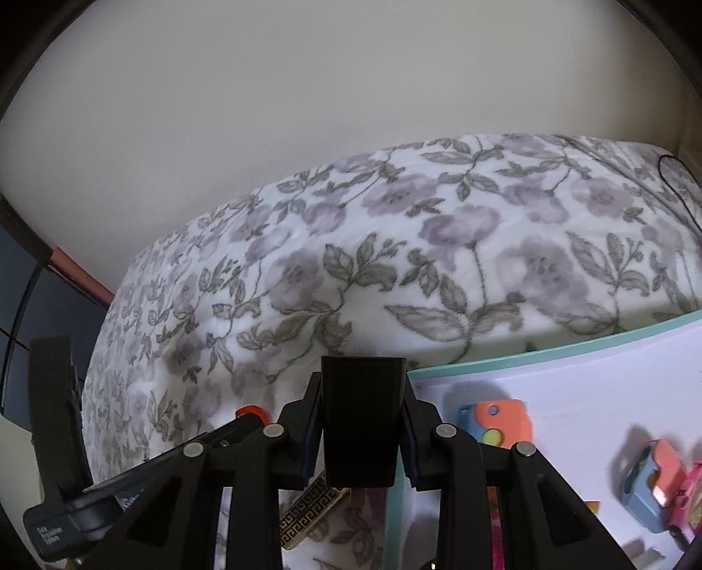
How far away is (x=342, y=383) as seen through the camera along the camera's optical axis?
0.299ft

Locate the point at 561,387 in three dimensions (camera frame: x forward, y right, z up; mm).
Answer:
(119, 119, -46)

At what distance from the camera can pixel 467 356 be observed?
0.502 ft

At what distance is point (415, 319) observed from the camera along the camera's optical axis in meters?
0.174

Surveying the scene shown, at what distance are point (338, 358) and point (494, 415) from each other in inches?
3.35

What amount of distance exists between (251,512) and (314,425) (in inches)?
1.66

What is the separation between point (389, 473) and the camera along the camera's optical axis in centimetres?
9.2

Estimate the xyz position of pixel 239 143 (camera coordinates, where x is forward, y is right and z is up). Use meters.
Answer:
(0.339, -0.184, 0.262)

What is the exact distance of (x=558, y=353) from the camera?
0.111 meters

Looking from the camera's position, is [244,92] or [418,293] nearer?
[418,293]

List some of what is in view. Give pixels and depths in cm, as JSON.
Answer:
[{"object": "gold-patterned box", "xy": [307, 513], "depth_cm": 12.9}, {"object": "black block", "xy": [362, 421], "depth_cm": 8.9}]

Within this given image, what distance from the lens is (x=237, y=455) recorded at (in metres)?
0.071

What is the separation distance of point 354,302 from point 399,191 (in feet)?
0.420

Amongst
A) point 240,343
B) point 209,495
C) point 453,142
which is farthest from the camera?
point 453,142

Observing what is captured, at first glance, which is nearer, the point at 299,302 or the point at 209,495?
the point at 209,495

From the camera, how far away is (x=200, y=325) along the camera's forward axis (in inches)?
11.03

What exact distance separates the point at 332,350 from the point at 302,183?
0.835 ft

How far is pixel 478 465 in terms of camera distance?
6.1 centimetres
